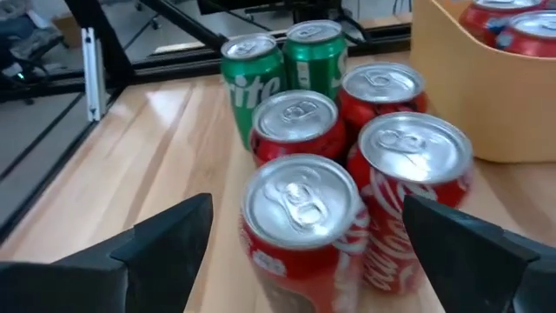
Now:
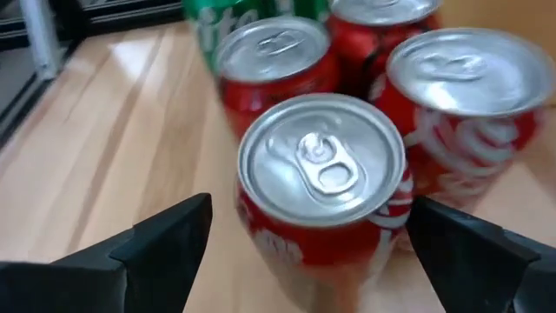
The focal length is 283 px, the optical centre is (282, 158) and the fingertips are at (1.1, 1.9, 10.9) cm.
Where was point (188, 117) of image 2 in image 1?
[215, 161]
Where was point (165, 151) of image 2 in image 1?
[193, 189]
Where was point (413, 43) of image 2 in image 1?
[379, 121]
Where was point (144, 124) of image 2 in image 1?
[176, 164]
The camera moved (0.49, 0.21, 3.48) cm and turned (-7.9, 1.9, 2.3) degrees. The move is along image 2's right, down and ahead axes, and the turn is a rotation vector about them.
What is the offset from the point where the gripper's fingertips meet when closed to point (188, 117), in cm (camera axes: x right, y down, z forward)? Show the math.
Match in image 1: (215, 161)
Lens distortion: small
Without the rotation = (215, 161) rotated by (7.9, -1.9, -2.3) degrees = (204, 125)
Shift in x = 204 - 188 = 16 px
Pixels from centre = 204 - 282 = -78 px
Depth = (focal length * move right - pixels from centre * move ahead) / shift = (283 * 0.49 - (-78) * 3.48) / 16 = (138.67 - (-271.44)) / 16 = 410.11 / 16 = 25.6 cm
Right of the camera = (x - centre x) * depth / focal length = (188 - 282) * 25.6 / 283 = -8.5 cm
Down from the camera = (y - centre y) * depth / focal length = (117 - 158) * 25.6 / 283 = -3.7 cm
Offset = (right, down, depth) - fingertips = (-8.5, -3.7, 25.6) - (1.1, 1.9, 10.9) = (-9.6, -5.6, 14.7) cm
If I closed now, would that point be between the fingertips? no
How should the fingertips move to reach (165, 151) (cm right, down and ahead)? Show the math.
Match in image 1: (193, 189)
Lens distortion: small
Without the rotation = (193, 189) rotated by (7.9, -1.9, -2.3) degrees = (184, 154)
Shift in x = 184 - 165 = 19 px
Pixels from centre = 184 - 282 = -98 px
Depth = (focal length * move right - pixels from centre * move ahead) / shift = (283 * 0.49 - (-98) * 3.48) / 19 = (138.67 - (-341.04)) / 19 = 479.71 / 19 = 25.2 cm
Right of the camera = (x - centre x) * depth / focal length = (165 - 282) * 25.2 / 283 = -10.4 cm
Down from the camera = (y - centre y) * depth / focal length = (151 - 158) * 25.2 / 283 = -0.6 cm
Offset = (right, down, depth) - fingertips = (-10.4, -0.6, 25.2) - (1.1, 1.9, 10.9) = (-11.5, -2.5, 14.3) cm
If I closed now, would that point be between the fingertips? no
